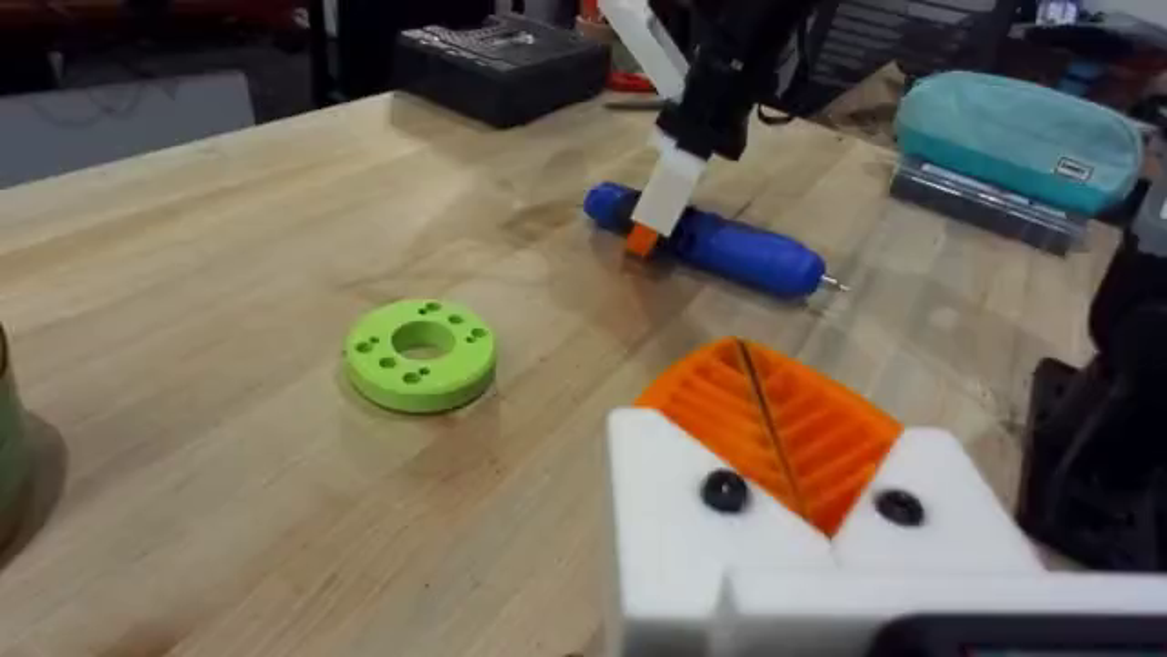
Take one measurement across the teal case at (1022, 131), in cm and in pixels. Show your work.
Physical span ≈ 11.4 cm
Opposite edges: (1003, 186), (1038, 86)
Apparent span = √((1038 − 1003)² + (186 − 86)²) = 106 px
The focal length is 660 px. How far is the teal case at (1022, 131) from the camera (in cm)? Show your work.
Depth = focal length × physical span / apparent span = 660 × 11.4 / 106 = 71.0 cm
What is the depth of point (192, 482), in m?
0.323
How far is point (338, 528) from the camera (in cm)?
31.6
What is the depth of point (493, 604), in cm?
29.7
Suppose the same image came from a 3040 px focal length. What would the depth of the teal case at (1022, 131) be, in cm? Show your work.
Depth = focal length × physical span / apparent span = 3040 × 11.4 / 106 = 326.9 cm
